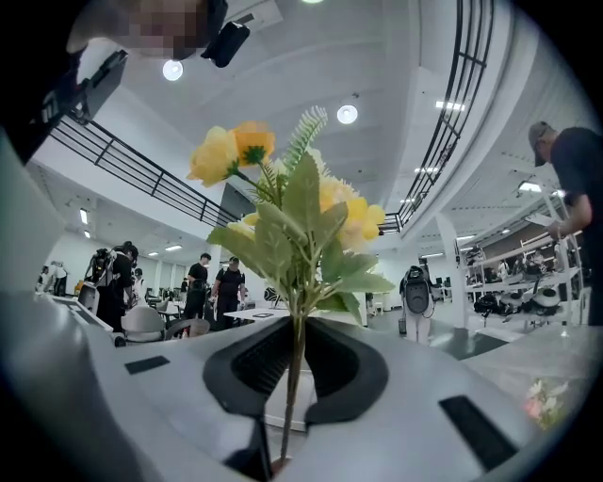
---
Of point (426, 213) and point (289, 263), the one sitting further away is point (426, 213).
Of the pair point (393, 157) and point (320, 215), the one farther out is point (393, 157).
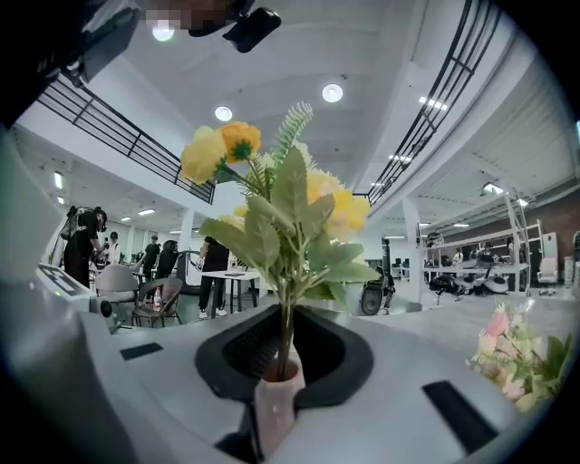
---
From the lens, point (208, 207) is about 3.951 m away.
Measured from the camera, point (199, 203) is 3.618 m away.
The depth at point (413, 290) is 2.004 m.
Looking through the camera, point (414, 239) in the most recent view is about 2.086 m away.
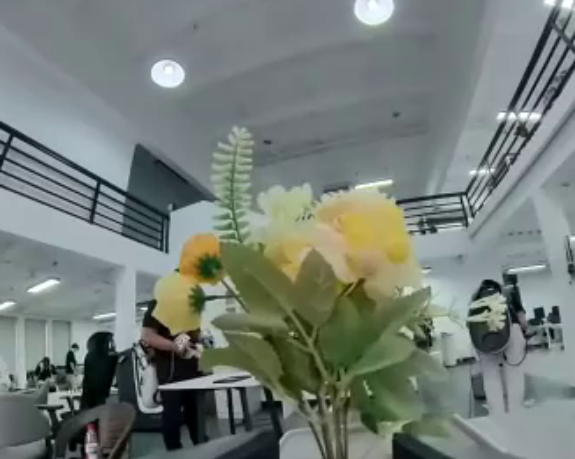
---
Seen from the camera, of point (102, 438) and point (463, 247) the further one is point (463, 247).
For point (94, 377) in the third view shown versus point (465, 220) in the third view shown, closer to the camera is point (94, 377) in the third view shown.
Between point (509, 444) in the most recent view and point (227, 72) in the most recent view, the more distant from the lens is point (227, 72) in the most recent view.
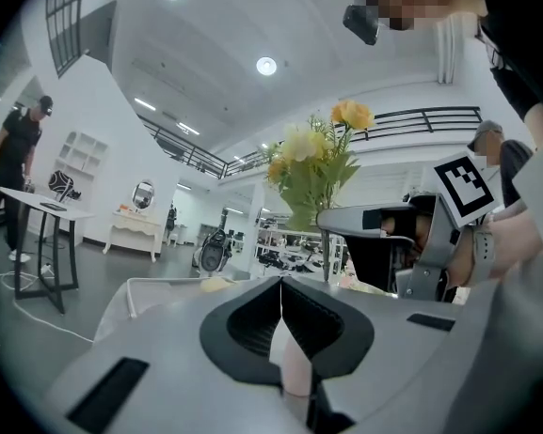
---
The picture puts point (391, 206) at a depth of 0.107 m.
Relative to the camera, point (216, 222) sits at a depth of 5.036 m.
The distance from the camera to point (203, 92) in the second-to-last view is 4.326 m.
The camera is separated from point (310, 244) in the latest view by 2.569 m.
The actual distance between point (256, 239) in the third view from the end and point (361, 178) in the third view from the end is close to 5.984 m.
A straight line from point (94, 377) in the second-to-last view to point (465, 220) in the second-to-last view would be 5.391 m long.
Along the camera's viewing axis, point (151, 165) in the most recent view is 2.152 m out.
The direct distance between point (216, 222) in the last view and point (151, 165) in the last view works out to 3.116 m.
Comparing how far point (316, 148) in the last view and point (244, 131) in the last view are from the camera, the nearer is point (316, 148) in the last view.
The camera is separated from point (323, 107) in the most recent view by 3.170 m.
